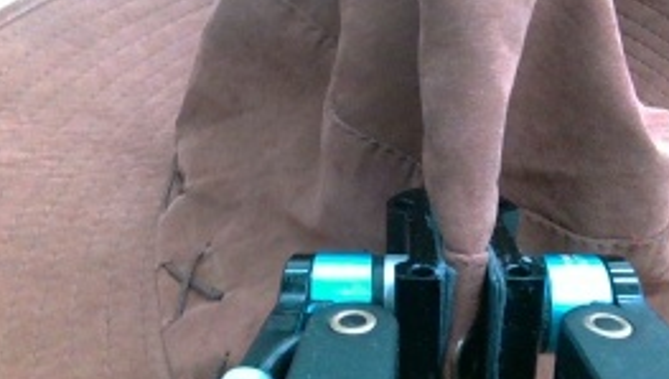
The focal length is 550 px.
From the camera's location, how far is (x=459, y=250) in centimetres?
8.8

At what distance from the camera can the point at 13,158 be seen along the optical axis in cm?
19.2

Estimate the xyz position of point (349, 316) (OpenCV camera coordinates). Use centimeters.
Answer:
(0.2, 1.7, 7.4)

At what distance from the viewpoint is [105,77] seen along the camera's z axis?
22.5 centimetres

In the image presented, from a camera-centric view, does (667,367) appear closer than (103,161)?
Yes

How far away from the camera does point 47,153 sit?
198 millimetres

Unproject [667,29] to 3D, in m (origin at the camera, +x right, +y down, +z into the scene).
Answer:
(0.150, -0.073, 0.236)

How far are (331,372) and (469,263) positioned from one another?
3.4cm

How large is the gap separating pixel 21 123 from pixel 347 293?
0.164m

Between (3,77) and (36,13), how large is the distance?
0.111ft

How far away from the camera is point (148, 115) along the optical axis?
0.220 metres

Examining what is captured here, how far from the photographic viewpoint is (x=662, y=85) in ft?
0.767

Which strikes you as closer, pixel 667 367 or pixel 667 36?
pixel 667 367

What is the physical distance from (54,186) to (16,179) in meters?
0.011

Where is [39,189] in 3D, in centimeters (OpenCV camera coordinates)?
(-9.5, 0.0, 19.0)

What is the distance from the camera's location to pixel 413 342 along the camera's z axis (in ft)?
0.268

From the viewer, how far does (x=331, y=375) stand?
62 millimetres

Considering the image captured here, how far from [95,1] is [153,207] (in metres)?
0.101

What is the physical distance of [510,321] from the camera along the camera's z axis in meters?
0.080
